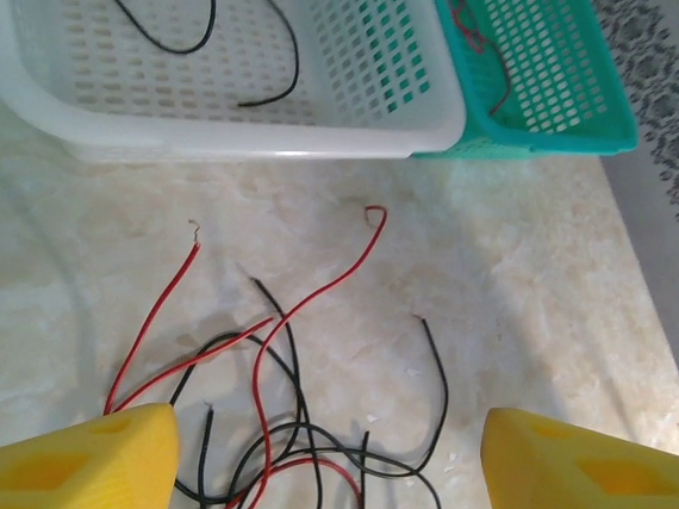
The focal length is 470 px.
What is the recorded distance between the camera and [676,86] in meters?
0.630

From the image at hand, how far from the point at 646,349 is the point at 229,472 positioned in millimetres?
536

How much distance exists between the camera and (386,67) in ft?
1.128

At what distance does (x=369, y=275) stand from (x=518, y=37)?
360 mm

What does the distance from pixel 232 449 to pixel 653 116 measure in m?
0.697

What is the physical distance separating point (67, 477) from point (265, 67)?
0.338m

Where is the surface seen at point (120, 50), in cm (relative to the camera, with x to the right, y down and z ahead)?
(-14.0, -13.1, 29.5)

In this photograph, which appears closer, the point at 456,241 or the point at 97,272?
the point at 97,272

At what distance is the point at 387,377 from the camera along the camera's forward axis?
0.349m

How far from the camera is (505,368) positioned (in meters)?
0.423

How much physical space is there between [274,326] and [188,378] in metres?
0.065

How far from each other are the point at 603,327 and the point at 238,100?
46.4 centimetres

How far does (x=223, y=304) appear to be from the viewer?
0.294 metres

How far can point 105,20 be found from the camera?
0.295 meters

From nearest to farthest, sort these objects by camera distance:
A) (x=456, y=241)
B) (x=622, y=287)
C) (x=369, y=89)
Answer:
(x=369, y=89), (x=456, y=241), (x=622, y=287)

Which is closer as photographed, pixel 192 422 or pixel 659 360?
pixel 192 422

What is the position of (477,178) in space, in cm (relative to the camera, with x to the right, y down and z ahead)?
(14.0, -7.7, 48.0)

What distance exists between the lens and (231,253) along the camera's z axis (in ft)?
1.008

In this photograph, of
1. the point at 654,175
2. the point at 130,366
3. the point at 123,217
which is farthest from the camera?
the point at 654,175

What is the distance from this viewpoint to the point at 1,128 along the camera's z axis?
25.1 cm

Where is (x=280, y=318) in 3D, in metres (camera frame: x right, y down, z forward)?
(-0.040, 0.043, 0.314)

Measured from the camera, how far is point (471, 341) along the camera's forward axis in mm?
409

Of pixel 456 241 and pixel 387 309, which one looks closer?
pixel 387 309
